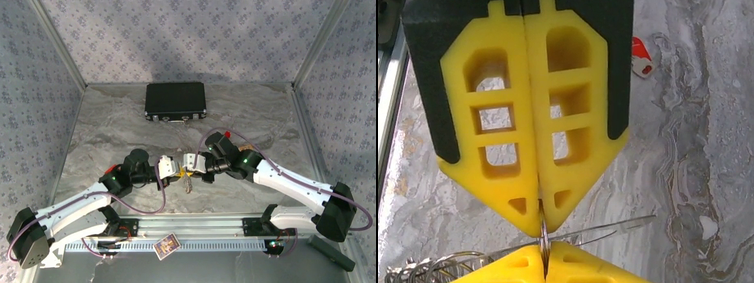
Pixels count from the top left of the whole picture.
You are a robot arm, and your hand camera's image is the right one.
Compute the distance along the gripper's forward axis from the finger tips to the red key at (645, 58). Measure in cm. Tell me briefly. Answer: Roughly 28.8 cm.
Operator question: how far should I jog the arm left/right and up/down to center on the red key at (645, 58) (cm)? Reply in plain English. Answer: Needs 11.5 cm to the right and 0.3 cm up to point at the red key at (645, 58).
